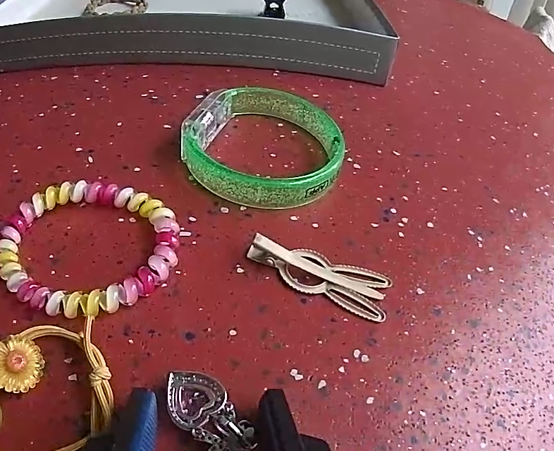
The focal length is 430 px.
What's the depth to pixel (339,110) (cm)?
Around 24.3 cm.
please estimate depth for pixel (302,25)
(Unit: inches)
It's roughly 9.5 in from the lens.
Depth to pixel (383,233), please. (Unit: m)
Approximately 0.183 m.
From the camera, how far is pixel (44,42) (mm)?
It's 233 mm away.
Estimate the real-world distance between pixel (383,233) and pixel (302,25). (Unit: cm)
Straight line: 13.9 cm.
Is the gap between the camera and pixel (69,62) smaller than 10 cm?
no
